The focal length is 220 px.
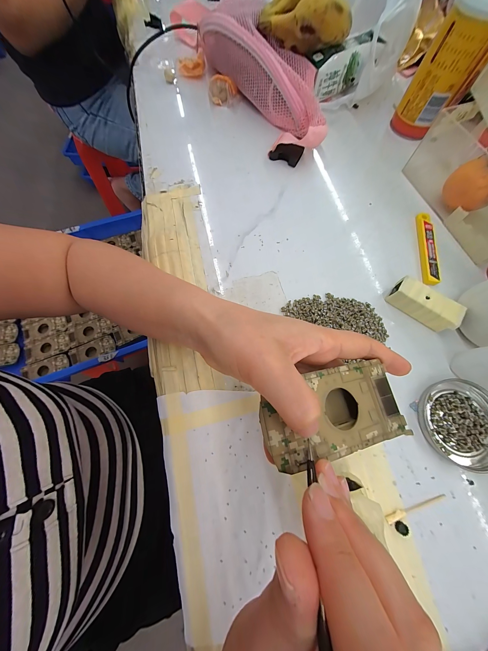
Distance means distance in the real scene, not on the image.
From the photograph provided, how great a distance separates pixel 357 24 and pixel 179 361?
61.7cm

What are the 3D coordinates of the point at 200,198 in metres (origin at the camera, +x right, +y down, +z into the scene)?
(-0.060, -0.175, 0.299)

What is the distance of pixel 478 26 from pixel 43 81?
0.951 m

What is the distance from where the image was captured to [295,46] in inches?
12.35

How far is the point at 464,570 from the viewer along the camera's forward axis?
17.9cm

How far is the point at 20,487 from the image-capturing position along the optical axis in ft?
0.513

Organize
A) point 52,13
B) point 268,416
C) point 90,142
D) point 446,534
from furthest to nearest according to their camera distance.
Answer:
point 90,142
point 52,13
point 446,534
point 268,416

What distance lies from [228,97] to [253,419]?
48.2cm

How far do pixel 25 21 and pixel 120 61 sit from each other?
178 millimetres

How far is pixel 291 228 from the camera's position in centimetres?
28.5

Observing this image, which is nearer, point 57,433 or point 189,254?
point 57,433

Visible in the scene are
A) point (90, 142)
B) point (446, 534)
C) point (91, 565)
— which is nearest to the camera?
point (446, 534)

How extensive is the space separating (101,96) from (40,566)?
0.975m

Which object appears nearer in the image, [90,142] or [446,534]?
[446,534]

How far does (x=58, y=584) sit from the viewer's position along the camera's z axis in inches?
6.07

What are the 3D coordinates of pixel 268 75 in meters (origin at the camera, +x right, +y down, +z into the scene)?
(0.035, -0.346, 0.301)

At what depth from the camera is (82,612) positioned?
0.696 feet

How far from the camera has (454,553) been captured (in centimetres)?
18.2

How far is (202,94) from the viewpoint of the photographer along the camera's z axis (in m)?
0.374

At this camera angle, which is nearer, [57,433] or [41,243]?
[57,433]

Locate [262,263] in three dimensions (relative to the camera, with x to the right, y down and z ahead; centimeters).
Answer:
(2.3, -7.6, 26.7)

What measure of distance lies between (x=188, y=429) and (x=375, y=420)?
0.157 meters

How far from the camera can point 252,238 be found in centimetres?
28.0
